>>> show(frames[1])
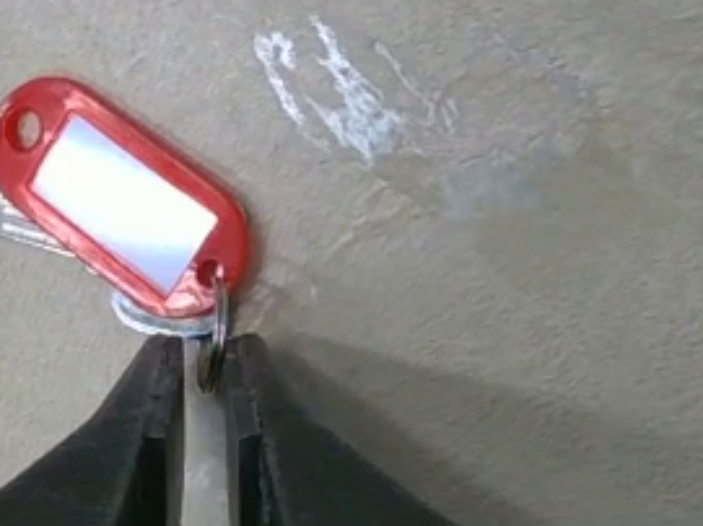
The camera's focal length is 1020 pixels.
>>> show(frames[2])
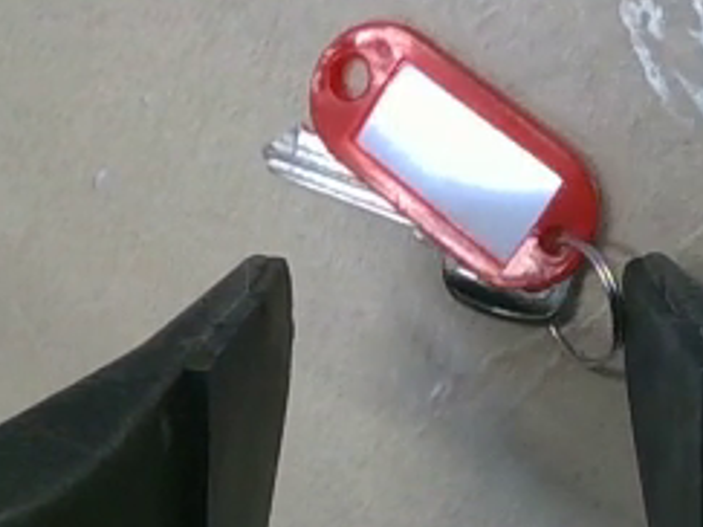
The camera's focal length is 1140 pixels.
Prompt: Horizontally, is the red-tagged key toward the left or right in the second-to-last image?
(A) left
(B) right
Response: (A) left

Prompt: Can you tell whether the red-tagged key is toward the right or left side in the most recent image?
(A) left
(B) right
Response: (B) right

